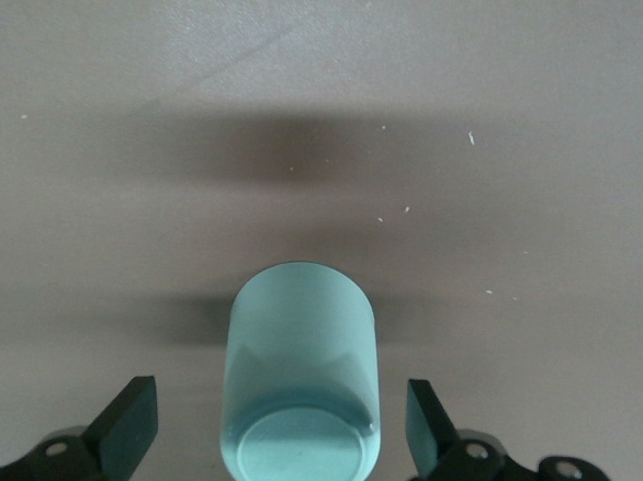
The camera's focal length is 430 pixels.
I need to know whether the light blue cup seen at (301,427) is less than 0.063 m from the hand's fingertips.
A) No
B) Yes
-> B
